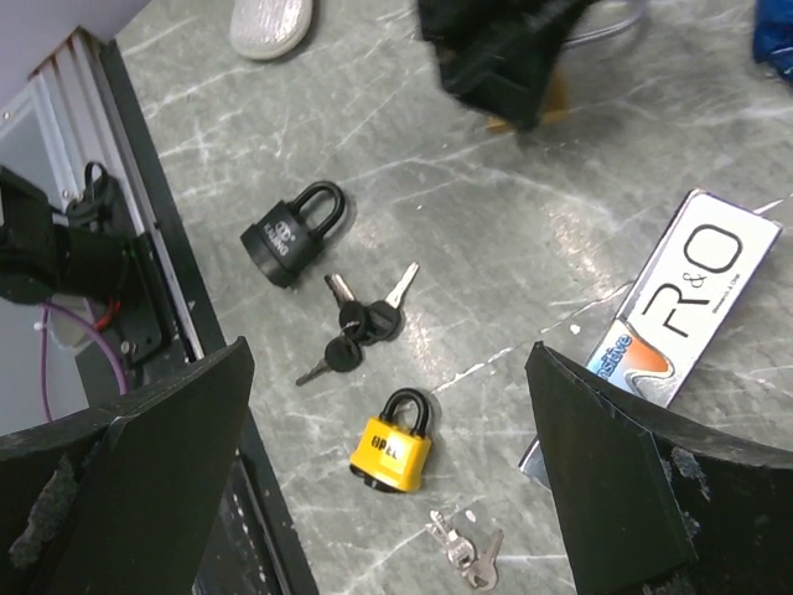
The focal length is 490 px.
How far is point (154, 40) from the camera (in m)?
0.51
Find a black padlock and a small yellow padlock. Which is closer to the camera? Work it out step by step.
Black padlock: pixel (281, 244), depth ≈ 37.8 cm
Small yellow padlock: pixel (389, 458), depth ≈ 32.0 cm
Depths: 32.0 < 37.8
Closer to the camera: small yellow padlock
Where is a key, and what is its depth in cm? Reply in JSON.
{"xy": [483, 573], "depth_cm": 31.6}
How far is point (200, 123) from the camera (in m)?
0.47
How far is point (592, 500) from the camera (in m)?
0.10
